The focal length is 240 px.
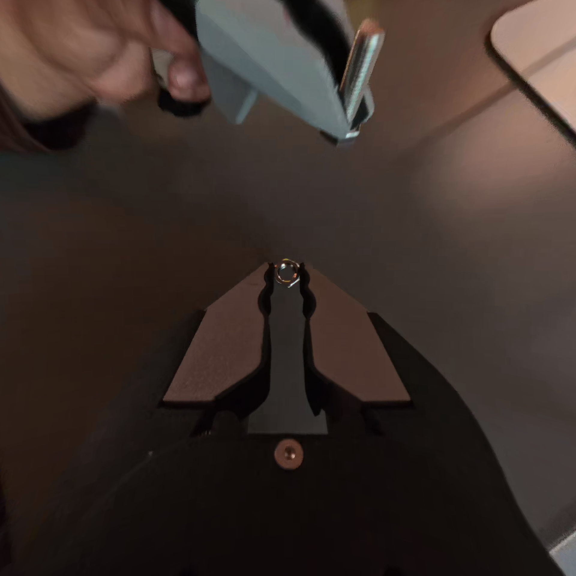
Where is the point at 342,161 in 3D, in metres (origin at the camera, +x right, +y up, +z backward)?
(0.042, 0.098, -0.188)

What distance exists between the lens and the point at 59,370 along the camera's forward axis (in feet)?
0.54

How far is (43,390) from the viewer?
161 millimetres

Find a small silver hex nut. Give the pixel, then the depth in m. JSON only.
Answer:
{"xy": [286, 274], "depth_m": 0.156}

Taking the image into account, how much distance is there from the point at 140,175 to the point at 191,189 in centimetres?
4.6

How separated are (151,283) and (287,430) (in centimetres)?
13.6

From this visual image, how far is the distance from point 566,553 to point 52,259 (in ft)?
1.19

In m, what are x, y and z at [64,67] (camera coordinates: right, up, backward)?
(-0.129, 0.127, -0.139)

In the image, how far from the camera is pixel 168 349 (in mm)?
78

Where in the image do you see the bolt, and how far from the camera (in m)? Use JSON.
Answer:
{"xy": [358, 68], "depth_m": 0.083}

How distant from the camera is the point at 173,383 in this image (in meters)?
0.07

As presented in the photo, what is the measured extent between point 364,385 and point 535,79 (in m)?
0.28

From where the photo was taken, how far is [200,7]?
7.7 cm

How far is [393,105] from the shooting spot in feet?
0.65

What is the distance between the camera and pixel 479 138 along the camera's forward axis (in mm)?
185

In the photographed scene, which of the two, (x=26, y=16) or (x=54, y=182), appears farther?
(x=54, y=182)

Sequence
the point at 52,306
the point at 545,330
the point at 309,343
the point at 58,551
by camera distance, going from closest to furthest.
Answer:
the point at 58,551 → the point at 309,343 → the point at 545,330 → the point at 52,306

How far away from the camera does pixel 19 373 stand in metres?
0.16

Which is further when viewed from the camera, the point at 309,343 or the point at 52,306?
the point at 52,306
